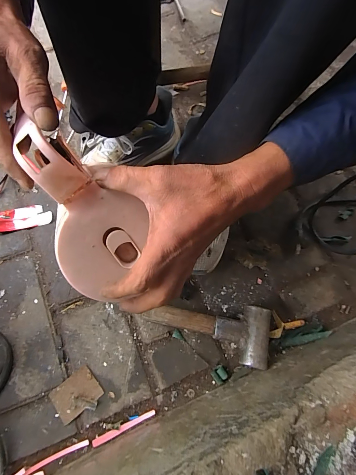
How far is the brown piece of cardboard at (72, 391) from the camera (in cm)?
42.2
